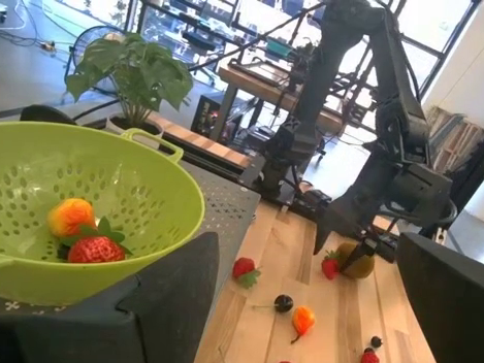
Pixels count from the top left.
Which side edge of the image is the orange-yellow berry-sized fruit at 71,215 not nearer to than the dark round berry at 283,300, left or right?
right
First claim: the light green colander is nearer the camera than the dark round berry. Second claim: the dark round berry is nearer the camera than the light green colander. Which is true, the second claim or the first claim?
the first claim
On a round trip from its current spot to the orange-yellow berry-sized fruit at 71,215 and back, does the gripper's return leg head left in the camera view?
no
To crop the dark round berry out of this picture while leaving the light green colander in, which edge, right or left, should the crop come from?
right
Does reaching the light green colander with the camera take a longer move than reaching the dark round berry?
no
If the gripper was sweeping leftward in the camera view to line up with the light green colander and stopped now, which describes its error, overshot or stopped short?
stopped short
